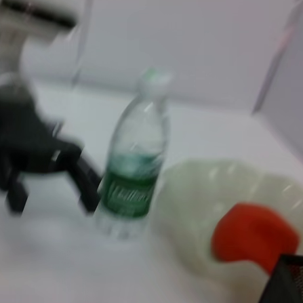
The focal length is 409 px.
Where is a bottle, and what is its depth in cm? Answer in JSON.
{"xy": [133, 172], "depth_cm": 41.5}
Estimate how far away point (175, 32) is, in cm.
84.4
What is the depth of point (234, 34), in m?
0.847
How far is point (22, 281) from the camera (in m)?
0.377
